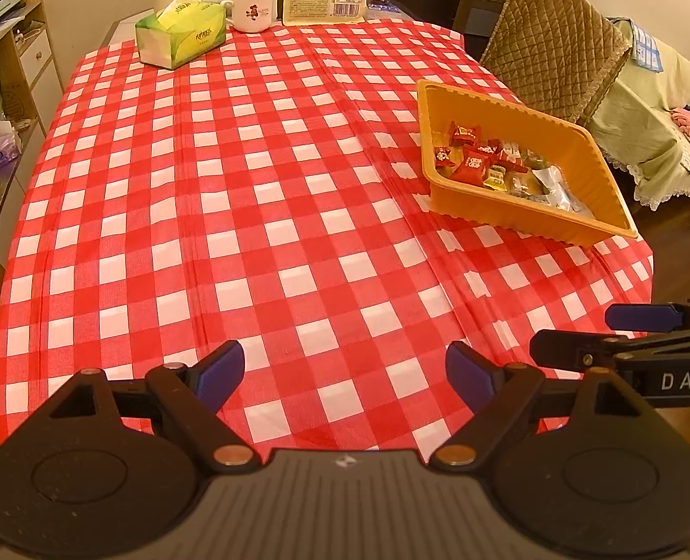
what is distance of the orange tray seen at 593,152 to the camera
42 centimeters

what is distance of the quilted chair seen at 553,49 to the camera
81 centimeters

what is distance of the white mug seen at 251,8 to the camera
56 centimeters

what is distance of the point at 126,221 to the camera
34 centimeters

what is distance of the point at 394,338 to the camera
31 centimeters

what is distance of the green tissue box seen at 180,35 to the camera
47 centimeters

